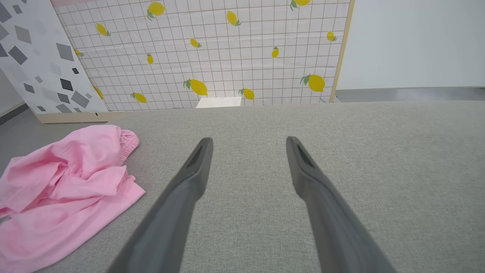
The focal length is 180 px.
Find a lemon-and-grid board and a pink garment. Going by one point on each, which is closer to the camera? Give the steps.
Lemon-and-grid board: at (172, 52), depth ≈ 84.7 cm
Pink garment: at (69, 189), depth ≈ 21.5 cm
Comparison: 21.5 < 84.7
Answer: pink garment
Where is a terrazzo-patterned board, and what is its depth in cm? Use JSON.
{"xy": [41, 66], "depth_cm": 92.4}
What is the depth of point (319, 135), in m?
0.33
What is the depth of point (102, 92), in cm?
100.4
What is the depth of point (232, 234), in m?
0.20
